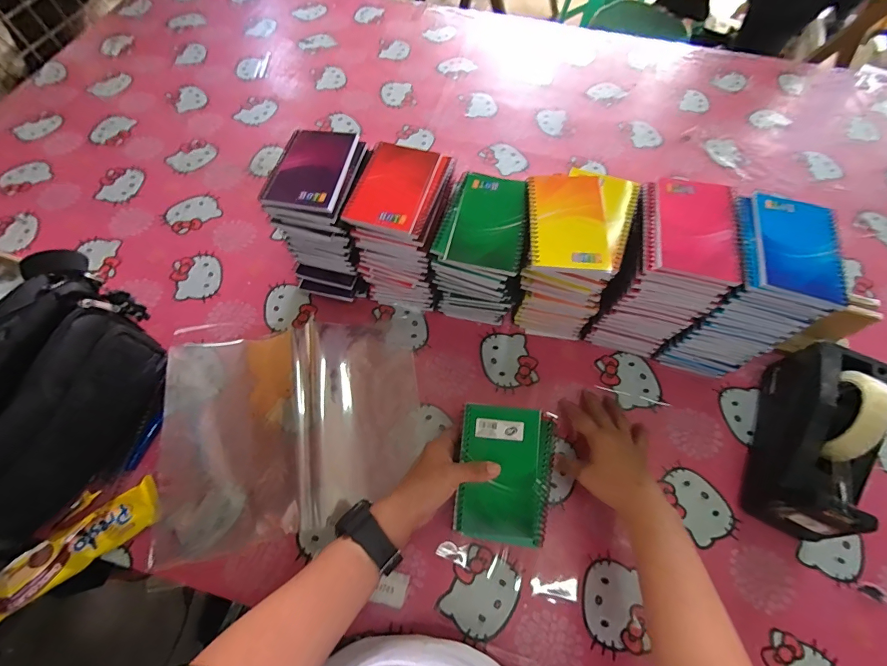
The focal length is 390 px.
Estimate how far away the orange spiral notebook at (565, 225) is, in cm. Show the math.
Edge pixels: (567, 174), (567, 272)
True span: about 10.6 cm
Span in the image = 272 - 174 = 98 px
Distance = focal length * true span / span in the image = 390 * 10.6 / 98 = 42.2 cm
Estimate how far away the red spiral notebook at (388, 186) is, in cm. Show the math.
Edge pixels: (415, 148), (379, 231)
True span: about 10.7 cm
Span in the image = sqrt((415 - 379)^2 + (231 - 148)^2) = 90 px
Distance = focal length * true span / span in the image = 390 * 10.7 / 90 = 46.4 cm
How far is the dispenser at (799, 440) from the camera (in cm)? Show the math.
Edge pixels: (814, 343), (814, 540)
True span: about 21.8 cm
Span in the image = 540 - 343 = 197 px
Distance = focal length * true span / span in the image = 390 * 21.8 / 197 = 43.2 cm
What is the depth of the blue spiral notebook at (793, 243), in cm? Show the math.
Edge pixels: (754, 194), (844, 305)
True span: about 14.9 cm
Span in the image = sqrt((844 - 754)^2 + (305 - 194)^2) = 143 px
Distance = focal length * true span / span in the image = 390 * 14.9 / 143 = 40.6 cm
